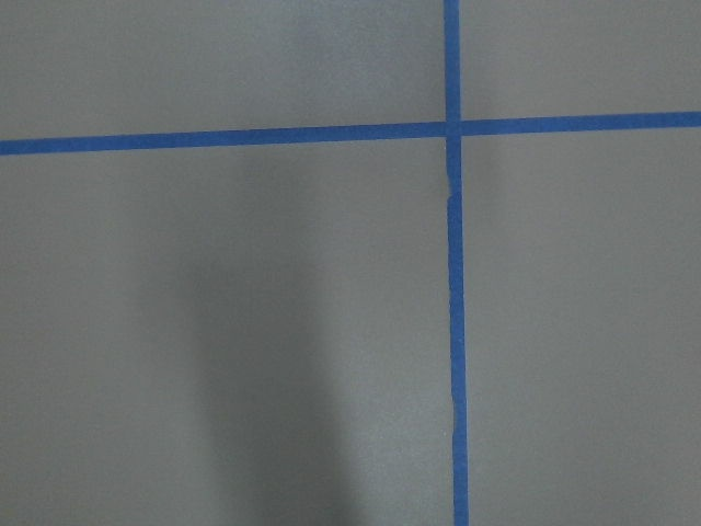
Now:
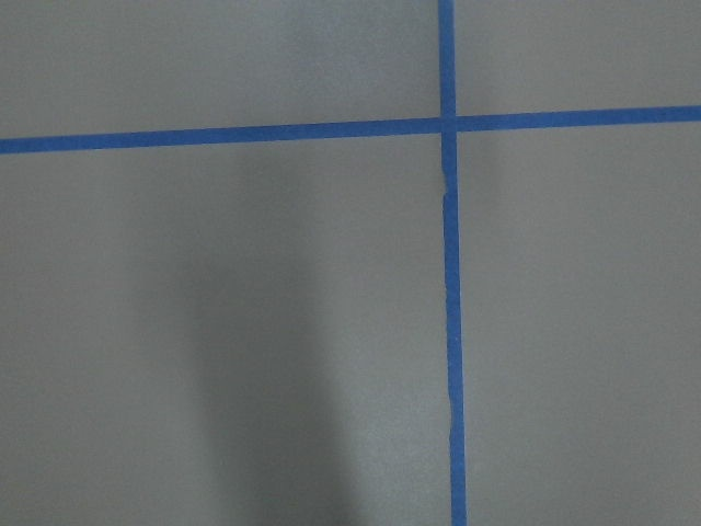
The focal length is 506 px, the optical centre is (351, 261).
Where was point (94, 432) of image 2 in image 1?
[100, 430]
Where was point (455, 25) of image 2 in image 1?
[460, 31]
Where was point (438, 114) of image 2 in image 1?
[443, 118]
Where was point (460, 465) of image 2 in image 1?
[463, 465]
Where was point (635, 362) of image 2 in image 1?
[637, 364]
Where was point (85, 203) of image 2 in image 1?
[94, 203]
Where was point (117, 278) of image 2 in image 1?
[124, 279]
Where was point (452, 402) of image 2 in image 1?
[455, 403]
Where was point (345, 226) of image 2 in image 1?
[350, 228]
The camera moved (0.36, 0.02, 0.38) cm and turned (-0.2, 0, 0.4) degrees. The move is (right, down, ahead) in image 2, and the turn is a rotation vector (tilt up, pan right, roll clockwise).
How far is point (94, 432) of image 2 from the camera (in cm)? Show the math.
In image 1: (100, 430)
Lens distortion: small
Without the rotation = (100, 430) rotated by (0.2, 0, -0.4) degrees = (101, 430)
Shift in x = 101 - 94 = 7 px, too small to triangulate
Depth by eye ≈ 35.4 cm
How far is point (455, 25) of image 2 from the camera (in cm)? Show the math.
In image 1: (460, 31)
Lens distortion: small
Without the rotation = (460, 31) rotated by (0.2, 0, -0.4) degrees = (459, 28)
Shift in x = 459 - 455 = 4 px, too small to triangulate
Depth by eye ≈ 32.8 cm
